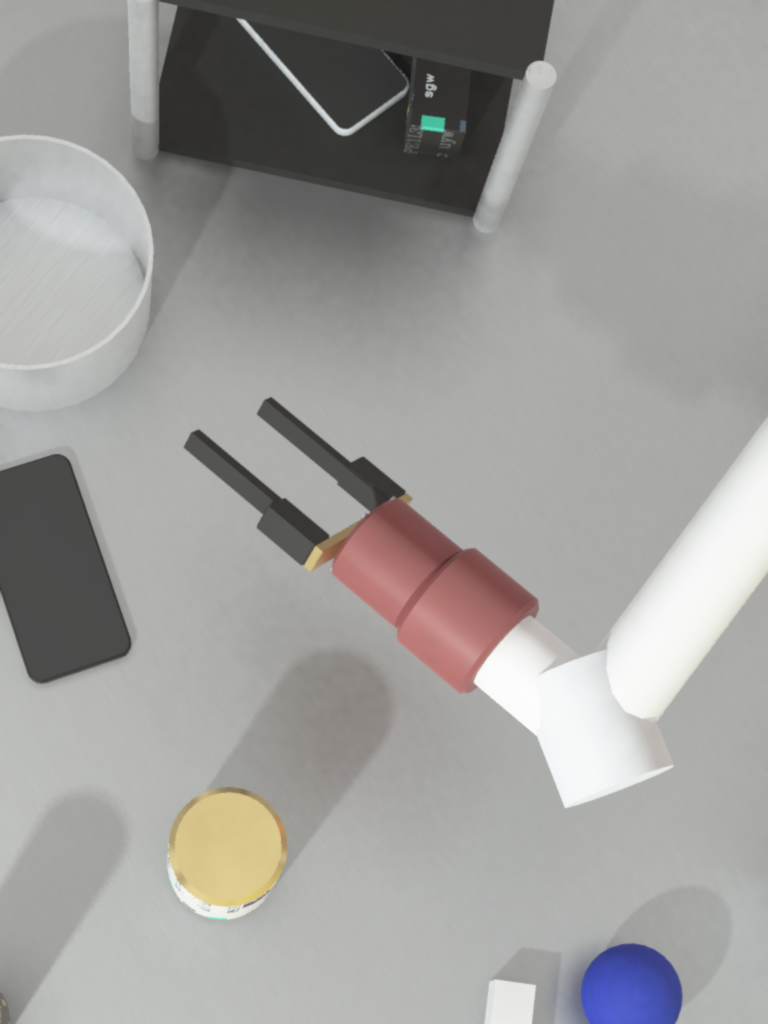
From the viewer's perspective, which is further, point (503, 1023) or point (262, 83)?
point (262, 83)

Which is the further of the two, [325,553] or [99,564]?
[99,564]

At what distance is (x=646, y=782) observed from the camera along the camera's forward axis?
4.663 ft

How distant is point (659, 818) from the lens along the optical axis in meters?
1.415

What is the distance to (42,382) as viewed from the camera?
1.385m

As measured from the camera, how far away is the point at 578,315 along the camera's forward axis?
59.45 inches

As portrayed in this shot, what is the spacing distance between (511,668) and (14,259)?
1.732ft

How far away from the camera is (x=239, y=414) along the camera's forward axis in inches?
57.56

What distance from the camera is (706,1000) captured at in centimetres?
138.5

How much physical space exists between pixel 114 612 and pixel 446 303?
33.4 centimetres

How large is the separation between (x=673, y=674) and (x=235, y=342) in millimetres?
472

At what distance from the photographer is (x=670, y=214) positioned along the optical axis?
1.540m

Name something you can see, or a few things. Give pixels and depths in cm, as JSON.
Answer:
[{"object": "can", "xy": [226, 852], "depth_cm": 126.9}, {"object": "ball", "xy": [631, 987], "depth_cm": 131.7}]

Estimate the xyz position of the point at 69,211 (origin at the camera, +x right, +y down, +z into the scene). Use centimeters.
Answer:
(-22.8, -21.8, 148.6)

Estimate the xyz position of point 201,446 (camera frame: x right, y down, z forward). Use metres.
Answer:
(-0.107, -0.039, 1.206)

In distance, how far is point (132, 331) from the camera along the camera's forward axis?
4.605 feet

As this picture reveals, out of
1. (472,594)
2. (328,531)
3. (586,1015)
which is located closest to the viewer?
(472,594)

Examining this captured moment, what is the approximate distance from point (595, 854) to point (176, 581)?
13.56 inches
